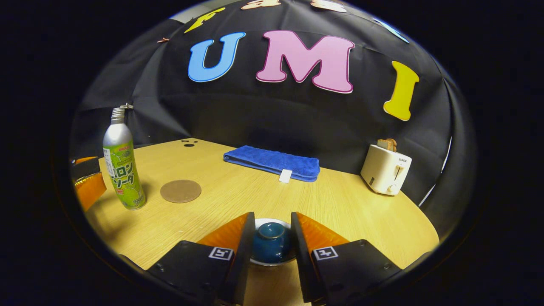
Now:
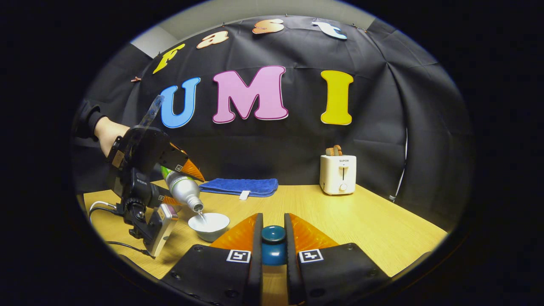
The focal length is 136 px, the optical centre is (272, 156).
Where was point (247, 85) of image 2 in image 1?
[308, 47]
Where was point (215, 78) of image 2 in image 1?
[266, 34]
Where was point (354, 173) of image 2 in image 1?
[405, 175]
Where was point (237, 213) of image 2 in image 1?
[284, 204]
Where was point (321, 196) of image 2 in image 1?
[367, 192]
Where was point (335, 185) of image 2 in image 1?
[385, 184]
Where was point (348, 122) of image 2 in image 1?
[406, 118]
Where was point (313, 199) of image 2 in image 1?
[362, 194]
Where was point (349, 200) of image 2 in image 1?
[392, 203]
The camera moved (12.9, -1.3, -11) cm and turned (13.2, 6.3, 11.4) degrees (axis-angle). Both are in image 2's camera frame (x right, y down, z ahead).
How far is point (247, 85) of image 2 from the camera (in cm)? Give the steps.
Same point in image 1: (308, 47)
Lens distortion: too large to triangulate
Depth by eye ~ 58.3 cm
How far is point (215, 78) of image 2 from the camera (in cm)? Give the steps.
Same point in image 1: (266, 34)
Lens distortion: too large to triangulate
Depth by eye ~ 58.1 cm
